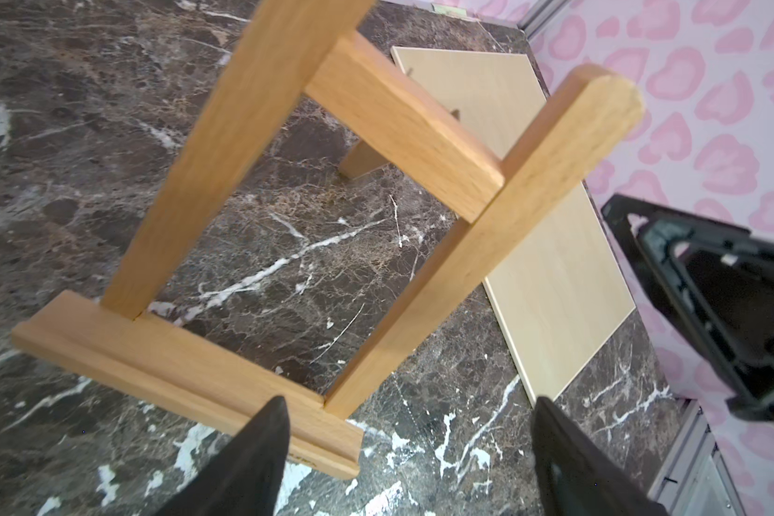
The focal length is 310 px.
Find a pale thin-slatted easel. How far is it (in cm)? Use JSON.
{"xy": [302, 51], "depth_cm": 9.6}
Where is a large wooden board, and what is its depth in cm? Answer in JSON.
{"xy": [557, 290], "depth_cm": 43.2}
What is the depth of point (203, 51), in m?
0.280
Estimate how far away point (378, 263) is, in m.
0.312
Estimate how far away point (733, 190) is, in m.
0.473
